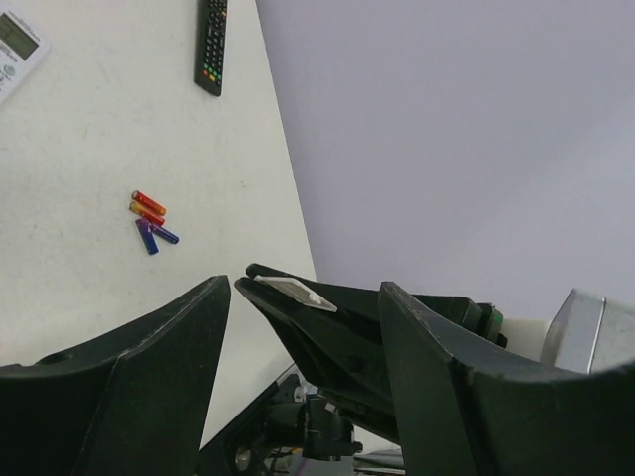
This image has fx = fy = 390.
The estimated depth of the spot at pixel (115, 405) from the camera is 0.067 metres.
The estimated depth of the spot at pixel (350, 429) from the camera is 0.504 metres.
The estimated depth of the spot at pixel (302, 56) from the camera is 0.786 metres.
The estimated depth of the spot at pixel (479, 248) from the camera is 0.699 metres.
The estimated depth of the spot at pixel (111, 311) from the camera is 0.391 metres.
